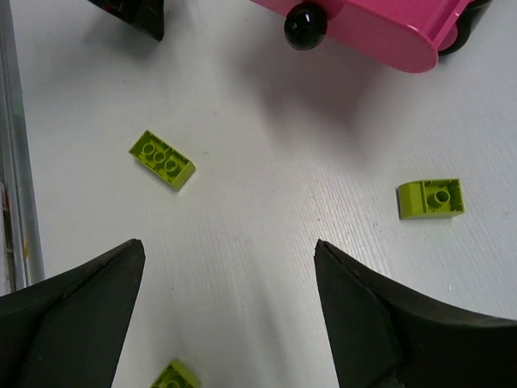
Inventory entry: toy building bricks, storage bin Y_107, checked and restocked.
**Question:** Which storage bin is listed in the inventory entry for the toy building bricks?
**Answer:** Bin Y_107

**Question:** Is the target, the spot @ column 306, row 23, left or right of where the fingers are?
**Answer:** right

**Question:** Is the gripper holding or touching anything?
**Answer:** No, there is nothing between its two fingers.

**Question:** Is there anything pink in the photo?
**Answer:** Yes, there is a pink object near the top.

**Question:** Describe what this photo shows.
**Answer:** Three green toy bricks lie spread out on a pale, whitish surface, with one of them cut off at the bottom edge. Part of a bright pink object with a rounded black part is at the top right, and a dark object is at the top left. Two black gripper fingers reach in from the bottom.

